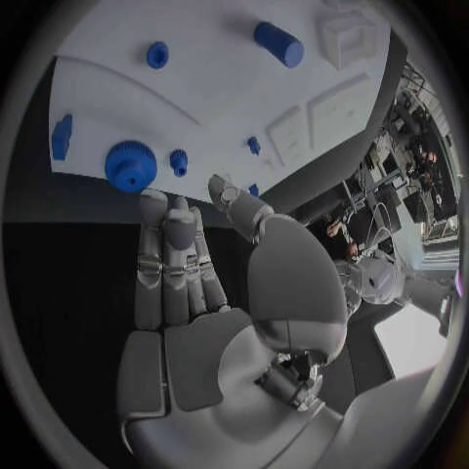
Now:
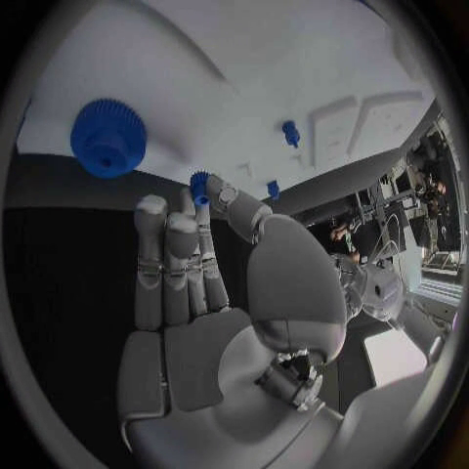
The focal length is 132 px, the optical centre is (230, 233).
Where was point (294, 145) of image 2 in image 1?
[256, 154]
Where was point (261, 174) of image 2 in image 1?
[241, 181]
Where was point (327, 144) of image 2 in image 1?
[287, 145]
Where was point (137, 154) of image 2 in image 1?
[151, 175]
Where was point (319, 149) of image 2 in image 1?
[282, 151]
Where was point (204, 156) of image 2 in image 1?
[195, 173]
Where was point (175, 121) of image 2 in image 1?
[174, 152]
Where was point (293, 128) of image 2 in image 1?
[255, 141]
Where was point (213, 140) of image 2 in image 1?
[200, 160]
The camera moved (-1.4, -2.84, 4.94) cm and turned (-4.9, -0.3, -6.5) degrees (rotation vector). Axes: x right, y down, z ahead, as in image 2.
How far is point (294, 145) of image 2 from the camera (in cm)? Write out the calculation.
Same point in image 1: (256, 154)
Lens distortion: too large to triangulate
Estimated depth ≈ 10.3 cm
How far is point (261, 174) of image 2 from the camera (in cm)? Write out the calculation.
Same point in image 1: (241, 181)
Lens distortion: too large to triangulate
Estimated depth ≈ 19.0 cm
